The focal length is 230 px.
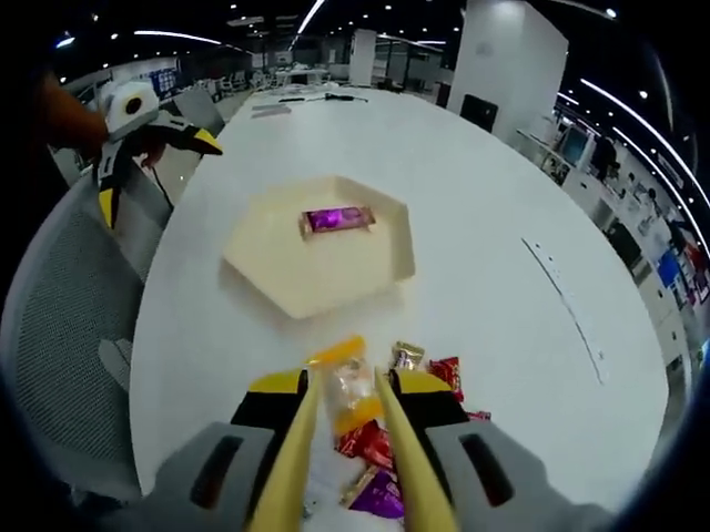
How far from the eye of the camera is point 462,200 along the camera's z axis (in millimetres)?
380

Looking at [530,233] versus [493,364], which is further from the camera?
[530,233]

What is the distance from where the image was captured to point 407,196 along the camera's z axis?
0.360m

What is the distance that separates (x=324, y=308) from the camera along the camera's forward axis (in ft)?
0.682

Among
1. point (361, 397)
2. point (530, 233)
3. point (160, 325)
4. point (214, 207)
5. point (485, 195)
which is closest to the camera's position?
point (361, 397)

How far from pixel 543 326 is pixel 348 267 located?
10.38 inches

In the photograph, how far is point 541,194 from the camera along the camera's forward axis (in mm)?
496

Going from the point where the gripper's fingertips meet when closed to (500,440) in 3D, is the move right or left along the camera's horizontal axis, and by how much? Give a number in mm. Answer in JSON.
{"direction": "right", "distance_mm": 34}

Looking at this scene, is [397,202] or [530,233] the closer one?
[397,202]

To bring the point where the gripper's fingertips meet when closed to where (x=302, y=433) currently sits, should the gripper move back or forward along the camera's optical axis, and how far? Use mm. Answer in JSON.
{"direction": "back", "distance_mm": 68}

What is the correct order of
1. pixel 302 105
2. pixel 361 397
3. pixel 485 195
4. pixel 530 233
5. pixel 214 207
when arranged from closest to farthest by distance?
pixel 361 397, pixel 214 207, pixel 530 233, pixel 485 195, pixel 302 105

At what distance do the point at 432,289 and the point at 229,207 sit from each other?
303 millimetres

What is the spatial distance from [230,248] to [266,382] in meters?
0.180

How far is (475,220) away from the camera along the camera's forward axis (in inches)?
13.49

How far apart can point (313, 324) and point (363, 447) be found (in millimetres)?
118

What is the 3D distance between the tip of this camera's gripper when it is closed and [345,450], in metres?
0.080

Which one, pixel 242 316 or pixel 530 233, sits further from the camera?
pixel 530 233

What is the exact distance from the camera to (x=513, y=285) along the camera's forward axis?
261 mm

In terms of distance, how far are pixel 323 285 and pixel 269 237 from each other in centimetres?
9.7

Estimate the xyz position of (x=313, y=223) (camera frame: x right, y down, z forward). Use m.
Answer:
(-0.044, -0.054, 0.269)

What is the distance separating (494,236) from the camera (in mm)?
322

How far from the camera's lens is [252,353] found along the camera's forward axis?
0.185m

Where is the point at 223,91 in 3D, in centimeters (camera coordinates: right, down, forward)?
(-359.9, -502.7, 442.0)

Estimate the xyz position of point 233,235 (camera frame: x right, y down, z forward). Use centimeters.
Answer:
(-12.8, -3.7, 23.2)

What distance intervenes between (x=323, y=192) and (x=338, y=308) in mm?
179

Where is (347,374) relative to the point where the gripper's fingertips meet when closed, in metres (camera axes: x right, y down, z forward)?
(-0.014, 0.024, 0.038)

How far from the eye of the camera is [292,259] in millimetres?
250
